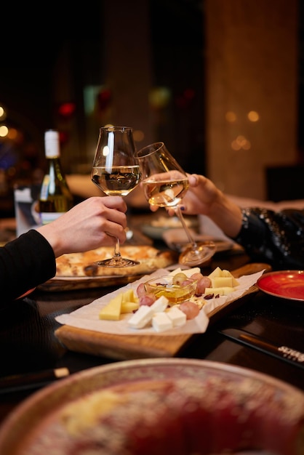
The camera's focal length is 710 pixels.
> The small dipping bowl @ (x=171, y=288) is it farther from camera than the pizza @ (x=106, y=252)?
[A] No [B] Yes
[A] No
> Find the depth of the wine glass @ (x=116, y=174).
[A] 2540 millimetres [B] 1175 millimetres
[B] 1175 millimetres
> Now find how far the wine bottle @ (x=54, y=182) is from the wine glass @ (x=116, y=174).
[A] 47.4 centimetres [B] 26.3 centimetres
[A] 47.4 centimetres
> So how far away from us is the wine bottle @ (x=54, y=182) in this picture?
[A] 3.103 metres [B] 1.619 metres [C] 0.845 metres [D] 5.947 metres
[B] 1.619 metres
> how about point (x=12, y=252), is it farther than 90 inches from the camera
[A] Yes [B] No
[B] No
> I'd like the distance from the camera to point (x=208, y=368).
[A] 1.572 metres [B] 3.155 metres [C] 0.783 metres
[C] 0.783 metres
